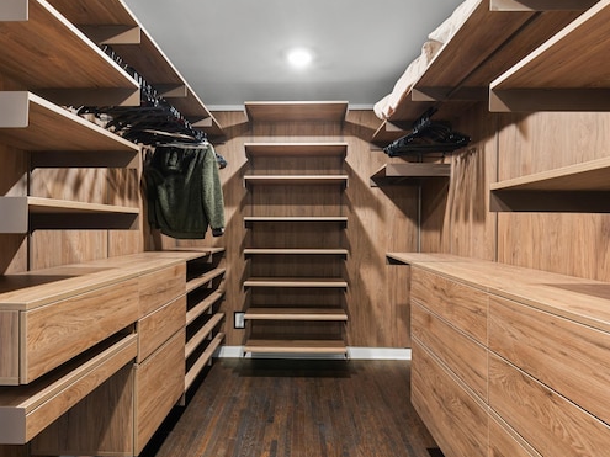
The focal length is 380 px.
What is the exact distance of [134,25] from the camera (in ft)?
5.11

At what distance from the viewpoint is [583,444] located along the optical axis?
821 mm

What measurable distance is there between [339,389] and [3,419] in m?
2.23

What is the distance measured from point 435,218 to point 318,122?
1.32 metres

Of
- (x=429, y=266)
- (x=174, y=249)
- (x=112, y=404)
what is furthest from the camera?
(x=174, y=249)

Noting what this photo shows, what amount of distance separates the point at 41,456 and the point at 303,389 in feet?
5.17

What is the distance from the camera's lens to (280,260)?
3382 mm

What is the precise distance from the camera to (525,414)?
1.03 m

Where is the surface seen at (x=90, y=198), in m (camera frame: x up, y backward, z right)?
(0.16, -1.98, -1.14)

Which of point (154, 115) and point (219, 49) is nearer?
point (154, 115)

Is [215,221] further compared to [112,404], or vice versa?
[215,221]

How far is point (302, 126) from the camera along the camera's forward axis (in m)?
3.42

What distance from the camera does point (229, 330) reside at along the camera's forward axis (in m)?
3.39

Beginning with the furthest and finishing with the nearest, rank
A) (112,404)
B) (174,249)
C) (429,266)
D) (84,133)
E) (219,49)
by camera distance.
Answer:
(174,249)
(219,49)
(429,266)
(112,404)
(84,133)

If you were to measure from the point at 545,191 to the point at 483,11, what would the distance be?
26.5 inches

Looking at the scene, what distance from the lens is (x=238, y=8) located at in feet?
6.56

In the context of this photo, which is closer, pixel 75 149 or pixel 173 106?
pixel 75 149

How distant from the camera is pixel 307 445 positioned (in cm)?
203

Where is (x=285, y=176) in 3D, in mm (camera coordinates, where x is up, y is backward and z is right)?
(407, -2964, -159)

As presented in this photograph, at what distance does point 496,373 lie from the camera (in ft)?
3.92

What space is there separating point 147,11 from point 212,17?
13.9 inches

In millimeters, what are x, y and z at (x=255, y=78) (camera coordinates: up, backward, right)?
(1150, -2877, -381)

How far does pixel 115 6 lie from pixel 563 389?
6.12ft
